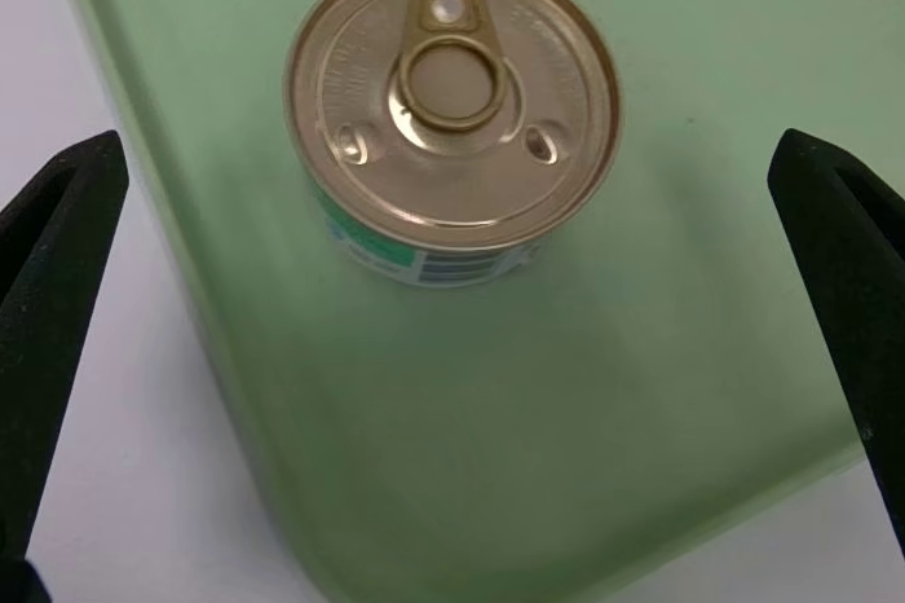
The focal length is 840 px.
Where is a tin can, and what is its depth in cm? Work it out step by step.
Position in the image: (449, 67)
Edge pixels: (308, 169), (606, 52)
Span in pixels = √((606 - 308)² + (169 - 52)²) = 320 px
Actual span ≈ 6.5 cm
Distance from the camera = focal length × actual span / span in pixels = 840 × 6.5 / 320 = 17.1 cm
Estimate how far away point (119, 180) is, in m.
0.114
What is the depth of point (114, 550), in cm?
16.6
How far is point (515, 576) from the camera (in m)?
0.167
